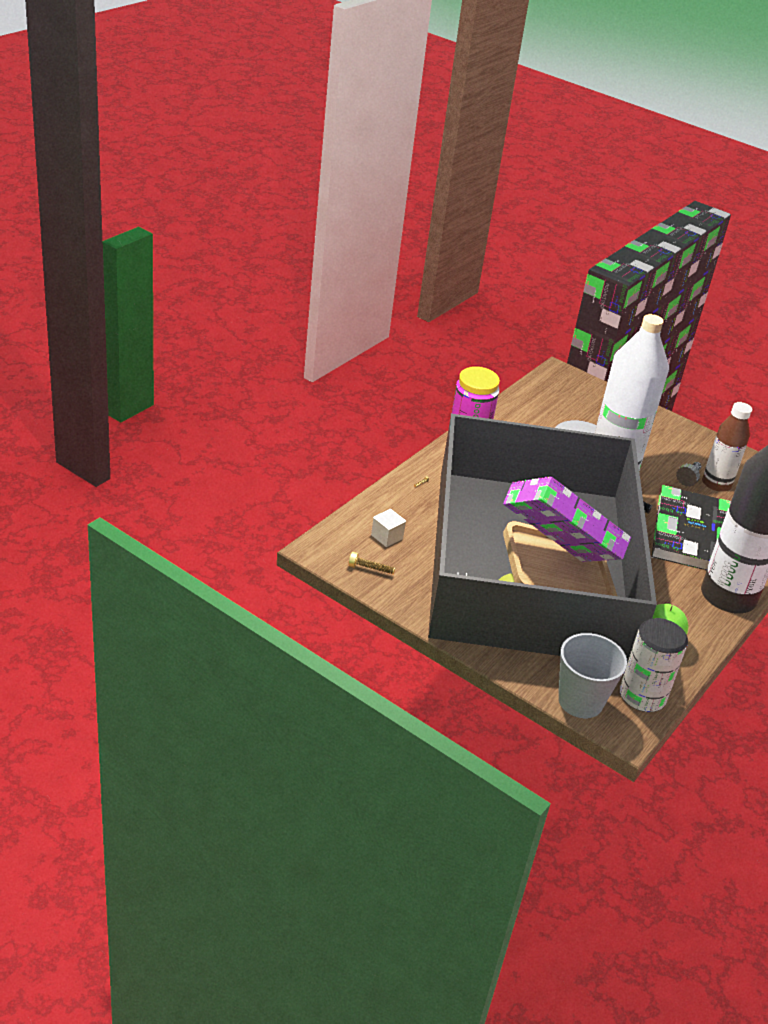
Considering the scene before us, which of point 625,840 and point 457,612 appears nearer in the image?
point 457,612

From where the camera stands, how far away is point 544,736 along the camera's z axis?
2897mm

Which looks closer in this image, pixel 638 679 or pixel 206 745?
pixel 206 745

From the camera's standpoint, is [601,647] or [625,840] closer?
[601,647]

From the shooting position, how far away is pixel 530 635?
1771mm

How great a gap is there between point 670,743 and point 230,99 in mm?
3949

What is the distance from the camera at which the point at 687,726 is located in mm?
2971

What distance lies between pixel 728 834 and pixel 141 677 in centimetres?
162.9

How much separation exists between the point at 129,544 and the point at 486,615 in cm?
52.9

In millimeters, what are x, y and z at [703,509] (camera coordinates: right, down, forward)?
(527, -4, 2069)

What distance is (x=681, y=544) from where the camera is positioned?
6.526 ft

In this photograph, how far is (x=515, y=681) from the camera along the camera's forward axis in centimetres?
174.1

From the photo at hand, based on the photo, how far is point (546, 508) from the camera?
175.3cm

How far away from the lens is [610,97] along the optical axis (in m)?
6.294

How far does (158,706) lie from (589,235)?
3.835 meters

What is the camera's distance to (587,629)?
175.5cm

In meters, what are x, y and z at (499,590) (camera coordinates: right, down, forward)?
(0.159, 0.108, 1.724)
